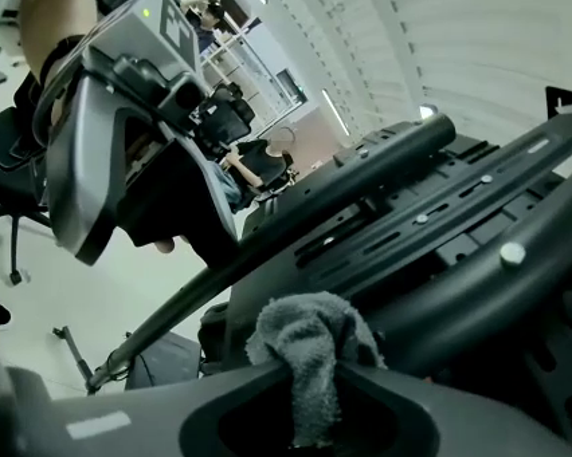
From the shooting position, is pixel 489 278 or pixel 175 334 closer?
pixel 489 278

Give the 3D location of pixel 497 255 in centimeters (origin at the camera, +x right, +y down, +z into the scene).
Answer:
(11.8, 1.1, 7.8)

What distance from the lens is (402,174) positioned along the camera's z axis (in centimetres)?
24.6

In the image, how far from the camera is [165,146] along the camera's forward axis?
13.5 cm

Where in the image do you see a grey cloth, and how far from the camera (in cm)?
(309, 342), 8.8 cm

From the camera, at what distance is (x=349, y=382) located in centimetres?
6.9

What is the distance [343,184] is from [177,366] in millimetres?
715

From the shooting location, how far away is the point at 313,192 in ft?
0.885

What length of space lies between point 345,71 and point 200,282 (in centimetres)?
412.9

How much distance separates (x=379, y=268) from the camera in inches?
6.90

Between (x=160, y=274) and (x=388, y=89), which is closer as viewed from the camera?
(x=160, y=274)

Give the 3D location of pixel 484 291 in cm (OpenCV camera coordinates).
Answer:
(10.2, 3.0, 7.2)

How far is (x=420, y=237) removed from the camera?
0.543ft

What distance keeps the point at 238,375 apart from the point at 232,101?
9.950 ft

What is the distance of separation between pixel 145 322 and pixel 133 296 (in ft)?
3.389

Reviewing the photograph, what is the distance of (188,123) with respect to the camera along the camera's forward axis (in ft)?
0.495

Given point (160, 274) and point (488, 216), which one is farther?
point (160, 274)

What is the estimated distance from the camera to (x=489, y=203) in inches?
5.47

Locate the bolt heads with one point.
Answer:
(513, 256)
